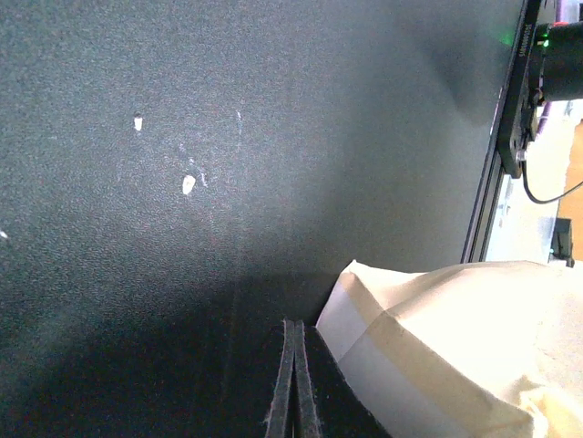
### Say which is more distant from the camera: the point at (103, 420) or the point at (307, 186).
the point at (307, 186)

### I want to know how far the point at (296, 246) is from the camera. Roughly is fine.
approx. 117 millimeters

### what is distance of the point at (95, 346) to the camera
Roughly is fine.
approx. 72 millimeters

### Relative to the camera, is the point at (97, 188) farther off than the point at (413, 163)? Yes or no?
no

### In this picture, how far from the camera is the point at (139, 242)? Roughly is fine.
approx. 76 millimeters

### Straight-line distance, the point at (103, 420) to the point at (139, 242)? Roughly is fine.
approx. 39 millimeters

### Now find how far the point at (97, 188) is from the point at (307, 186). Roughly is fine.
approx. 64 millimeters

